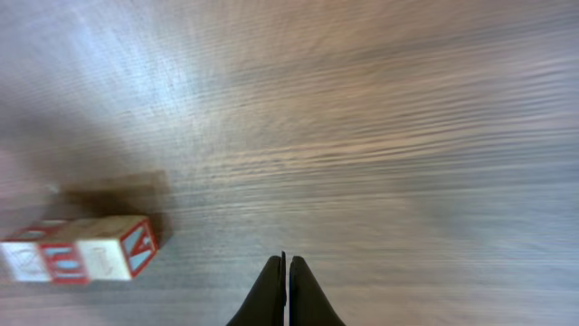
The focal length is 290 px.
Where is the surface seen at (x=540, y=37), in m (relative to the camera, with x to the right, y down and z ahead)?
(0.112, -0.055, 0.128)

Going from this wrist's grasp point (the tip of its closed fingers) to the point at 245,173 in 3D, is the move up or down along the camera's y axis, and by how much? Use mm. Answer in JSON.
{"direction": "up", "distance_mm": 28}

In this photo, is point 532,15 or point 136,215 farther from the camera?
point 136,215

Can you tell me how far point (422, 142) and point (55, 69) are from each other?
0.698 ft

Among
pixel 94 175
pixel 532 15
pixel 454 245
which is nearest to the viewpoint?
pixel 532 15

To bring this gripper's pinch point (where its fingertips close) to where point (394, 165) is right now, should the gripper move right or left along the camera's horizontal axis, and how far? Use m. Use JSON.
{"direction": "right", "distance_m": 0.058}

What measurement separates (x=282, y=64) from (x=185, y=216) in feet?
0.37

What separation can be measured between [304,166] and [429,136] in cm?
6.7

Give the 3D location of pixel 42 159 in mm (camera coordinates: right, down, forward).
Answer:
(-163, -2, 194)

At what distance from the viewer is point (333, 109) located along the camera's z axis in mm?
153

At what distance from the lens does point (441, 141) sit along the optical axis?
14.9 centimetres

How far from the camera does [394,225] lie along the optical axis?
167 mm

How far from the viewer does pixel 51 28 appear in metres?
0.16

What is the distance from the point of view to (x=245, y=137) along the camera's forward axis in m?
0.17

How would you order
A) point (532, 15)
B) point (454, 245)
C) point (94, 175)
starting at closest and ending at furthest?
point (532, 15) < point (454, 245) < point (94, 175)

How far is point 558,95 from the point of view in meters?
0.13

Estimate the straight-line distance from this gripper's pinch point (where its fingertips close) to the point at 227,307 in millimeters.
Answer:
140

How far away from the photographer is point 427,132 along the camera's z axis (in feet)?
0.49

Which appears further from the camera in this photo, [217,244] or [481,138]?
[217,244]

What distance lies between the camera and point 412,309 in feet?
0.60

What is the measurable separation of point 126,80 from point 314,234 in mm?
142

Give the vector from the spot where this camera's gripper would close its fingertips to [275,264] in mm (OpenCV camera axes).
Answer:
(-3, -6, -11)

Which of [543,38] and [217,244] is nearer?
[543,38]

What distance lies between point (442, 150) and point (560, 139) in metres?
0.05

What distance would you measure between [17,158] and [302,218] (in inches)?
7.76

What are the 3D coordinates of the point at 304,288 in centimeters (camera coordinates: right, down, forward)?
(0.4, 3.0, 6.9)

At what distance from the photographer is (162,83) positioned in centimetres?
16.4
